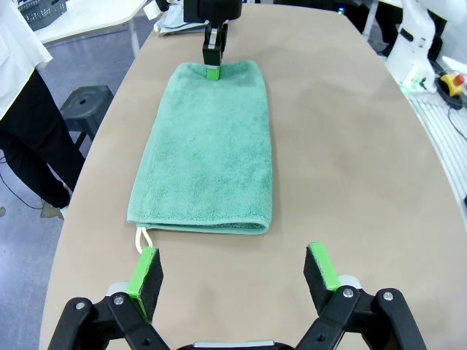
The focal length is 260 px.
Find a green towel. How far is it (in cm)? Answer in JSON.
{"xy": [203, 180], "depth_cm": 34.2}
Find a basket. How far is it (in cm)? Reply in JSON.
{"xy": [39, 14], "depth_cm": 74.7}
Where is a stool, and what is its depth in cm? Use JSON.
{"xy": [83, 111], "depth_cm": 112.8}
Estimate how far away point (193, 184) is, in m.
0.339
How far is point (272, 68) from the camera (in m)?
0.497
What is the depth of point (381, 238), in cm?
29.3
